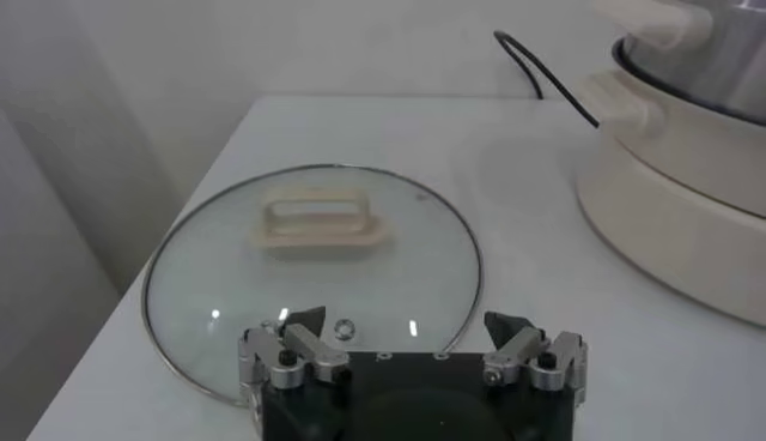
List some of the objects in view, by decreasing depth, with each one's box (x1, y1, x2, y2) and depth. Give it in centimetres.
1. black power cord: [493, 31, 600, 128], 56.4 cm
2. glass pot lid: [142, 165, 482, 404], 33.7 cm
3. metal steamer pot: [594, 0, 766, 126], 25.2 cm

